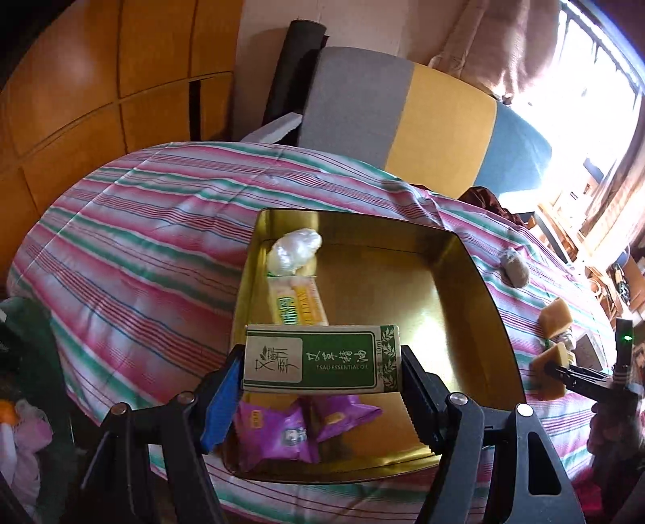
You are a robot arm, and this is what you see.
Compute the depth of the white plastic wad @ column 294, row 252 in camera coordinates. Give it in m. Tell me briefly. 0.268 m.
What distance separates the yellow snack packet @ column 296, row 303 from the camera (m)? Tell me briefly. Roughly 0.237 m from the viewpoint.
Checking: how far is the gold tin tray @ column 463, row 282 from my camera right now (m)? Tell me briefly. 0.298 m, roughly.
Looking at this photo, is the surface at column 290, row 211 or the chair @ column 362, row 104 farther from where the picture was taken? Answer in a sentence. That would be the chair @ column 362, row 104.
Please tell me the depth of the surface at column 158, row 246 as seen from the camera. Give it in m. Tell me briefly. Roughly 0.286 m from the viewpoint.
